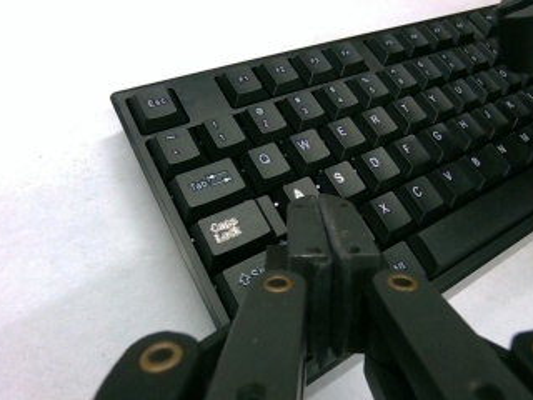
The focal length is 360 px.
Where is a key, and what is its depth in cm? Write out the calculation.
Location: (209, 187)
Opposite edges: (175, 202), (239, 175)
Size in pixels = sqrt((239 - 175)**2 + (202 - 175)**2) = 69 px
Actual size ~ 2.5 cm
Depth = focal length * actual size / size in pixels = 360 * 2.5 / 69 = 13.0 cm
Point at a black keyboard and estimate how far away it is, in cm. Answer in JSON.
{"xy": [387, 119], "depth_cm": 16.3}
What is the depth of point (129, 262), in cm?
13.1
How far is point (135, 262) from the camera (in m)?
0.13
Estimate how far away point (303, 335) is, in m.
0.06
